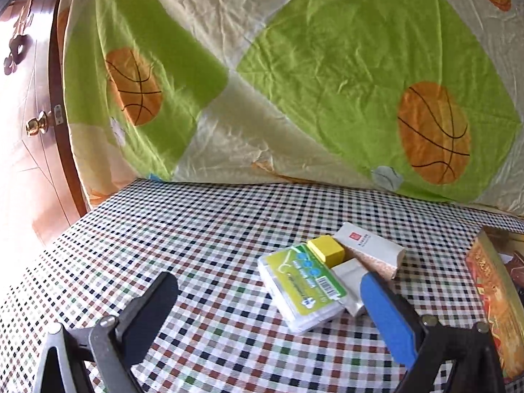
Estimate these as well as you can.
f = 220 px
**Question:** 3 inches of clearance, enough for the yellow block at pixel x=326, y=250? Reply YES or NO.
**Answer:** YES

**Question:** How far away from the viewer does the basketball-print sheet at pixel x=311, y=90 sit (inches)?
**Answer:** 10.5 inches

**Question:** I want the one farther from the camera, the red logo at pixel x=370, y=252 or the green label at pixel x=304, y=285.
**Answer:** the red logo

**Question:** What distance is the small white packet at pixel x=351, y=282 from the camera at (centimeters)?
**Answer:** 17.3 centimeters

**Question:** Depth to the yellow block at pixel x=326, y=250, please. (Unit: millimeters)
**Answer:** 198 millimeters

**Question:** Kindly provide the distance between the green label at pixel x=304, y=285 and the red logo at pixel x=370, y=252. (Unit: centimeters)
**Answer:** 8.0 centimeters

